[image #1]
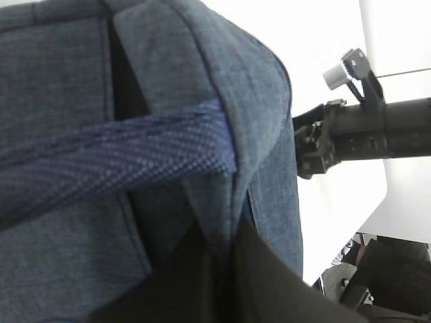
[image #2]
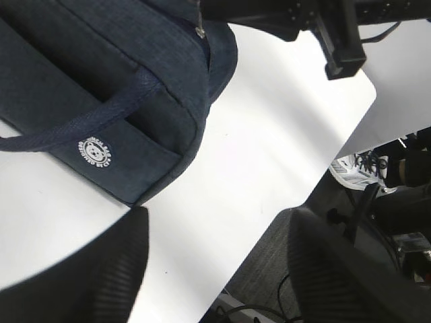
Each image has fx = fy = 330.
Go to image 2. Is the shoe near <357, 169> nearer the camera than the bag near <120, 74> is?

no

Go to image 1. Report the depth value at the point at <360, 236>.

It's about 116.5 centimetres away.

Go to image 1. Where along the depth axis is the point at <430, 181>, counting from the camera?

Approximately 73.0 centimetres.

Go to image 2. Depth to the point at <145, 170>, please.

Maybe 28.5 centimetres.

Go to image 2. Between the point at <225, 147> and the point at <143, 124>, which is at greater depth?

The point at <225, 147>.

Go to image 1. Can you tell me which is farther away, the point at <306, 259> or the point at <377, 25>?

Looks like the point at <377, 25>.

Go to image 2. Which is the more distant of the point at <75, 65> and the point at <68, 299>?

The point at <75, 65> is the more distant one.

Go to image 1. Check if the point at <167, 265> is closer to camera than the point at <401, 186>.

yes

